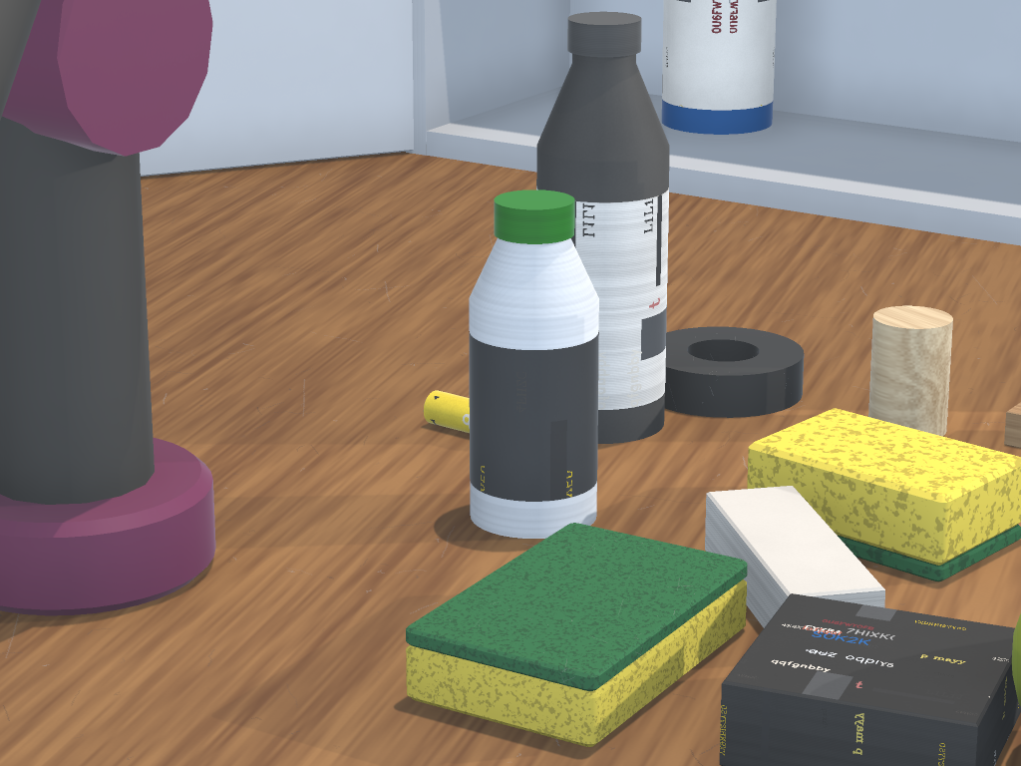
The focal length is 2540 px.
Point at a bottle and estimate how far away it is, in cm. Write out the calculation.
Location: (533, 373)
Endpoints: (469, 364), (597, 364)
Span in the image = 597 - 469 = 128 px
True span ≈ 4.8 cm
Depth = focal length · true span / span in the image = 2540 · 4.8 / 128 = 95.2 cm
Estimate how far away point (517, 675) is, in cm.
79.8
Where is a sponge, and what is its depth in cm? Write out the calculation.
Location: (576, 632)
Endpoints: (443, 604), (701, 661)
Span in the image = √((701 - 443)² + (661 - 604)²) = 264 px
True span ≈ 8.9 cm
Depth = focal length · true span / span in the image = 2540 · 8.9 / 264 = 85.6 cm
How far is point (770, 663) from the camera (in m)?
0.783
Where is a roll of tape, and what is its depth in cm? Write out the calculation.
Location: (731, 372)
Endpoints: (665, 372), (803, 372)
Span in the image = 803 - 665 = 138 px
True span ≈ 6.1 cm
Depth = focal length · true span / span in the image = 2540 · 6.1 / 138 = 112.3 cm
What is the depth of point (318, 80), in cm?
151.3
